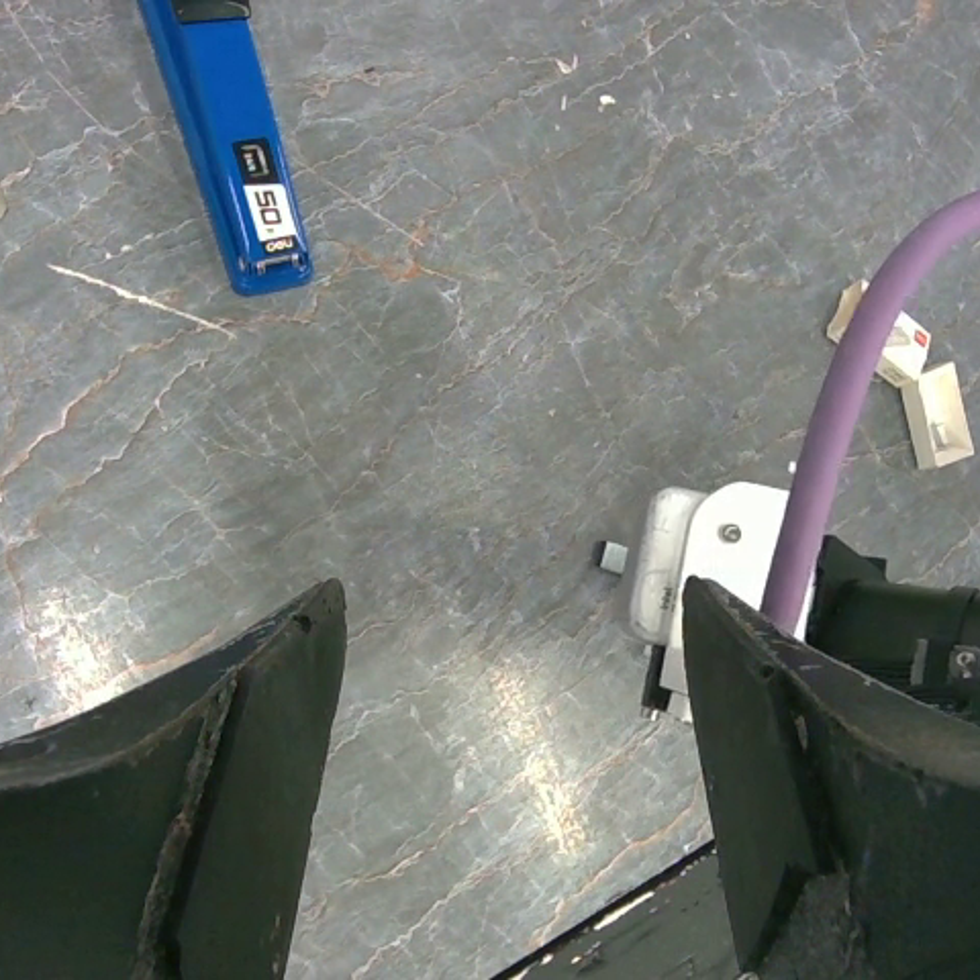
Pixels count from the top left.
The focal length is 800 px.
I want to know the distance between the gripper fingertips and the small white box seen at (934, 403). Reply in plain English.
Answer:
0.367m away.
